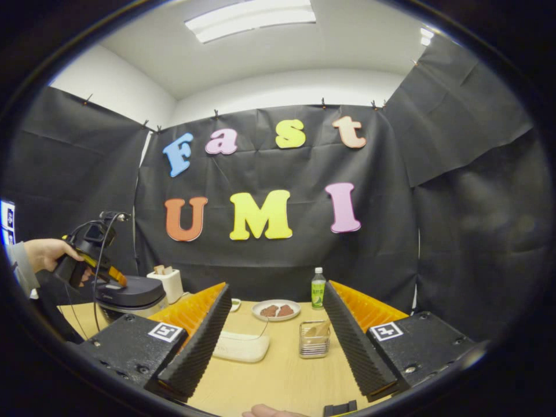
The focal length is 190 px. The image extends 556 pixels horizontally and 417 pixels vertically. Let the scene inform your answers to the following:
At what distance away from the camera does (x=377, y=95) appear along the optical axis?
1.360 metres

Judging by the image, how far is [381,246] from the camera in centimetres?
89.2

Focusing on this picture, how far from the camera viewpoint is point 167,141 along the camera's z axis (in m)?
1.181

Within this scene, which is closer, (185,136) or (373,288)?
(373,288)

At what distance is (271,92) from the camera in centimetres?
158.4

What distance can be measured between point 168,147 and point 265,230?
1.022 meters

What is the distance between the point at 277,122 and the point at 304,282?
1.147m

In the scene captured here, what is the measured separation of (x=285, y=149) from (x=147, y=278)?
1.056 metres

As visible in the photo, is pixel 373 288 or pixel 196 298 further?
pixel 373 288

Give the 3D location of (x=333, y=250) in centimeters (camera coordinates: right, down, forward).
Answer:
(29.7, 25.3, 94.0)

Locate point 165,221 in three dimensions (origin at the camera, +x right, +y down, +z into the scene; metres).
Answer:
(-0.730, 0.093, 1.050)

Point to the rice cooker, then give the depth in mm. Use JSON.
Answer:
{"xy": [131, 295], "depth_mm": 286}

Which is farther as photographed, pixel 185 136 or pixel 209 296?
pixel 185 136

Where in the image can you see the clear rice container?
(241, 346)

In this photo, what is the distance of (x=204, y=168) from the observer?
1.128 meters

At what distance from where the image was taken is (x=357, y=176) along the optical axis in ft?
3.181

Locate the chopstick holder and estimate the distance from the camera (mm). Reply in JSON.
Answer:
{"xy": [314, 341], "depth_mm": 326}

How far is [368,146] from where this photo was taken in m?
0.983

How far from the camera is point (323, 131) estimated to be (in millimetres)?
1085

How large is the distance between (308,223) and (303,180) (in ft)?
0.942
